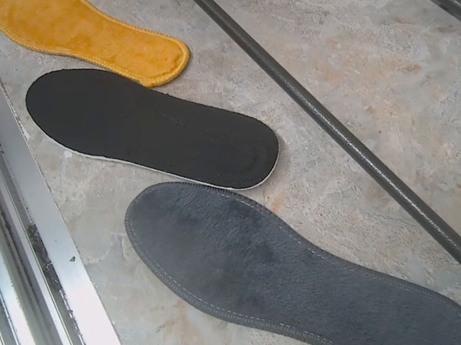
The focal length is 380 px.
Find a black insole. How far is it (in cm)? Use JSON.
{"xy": [93, 109], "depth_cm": 33.6}
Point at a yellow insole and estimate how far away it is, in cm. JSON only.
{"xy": [48, 18], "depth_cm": 39.5}
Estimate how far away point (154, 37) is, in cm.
37.7
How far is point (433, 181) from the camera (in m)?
0.303
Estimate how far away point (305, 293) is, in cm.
26.3
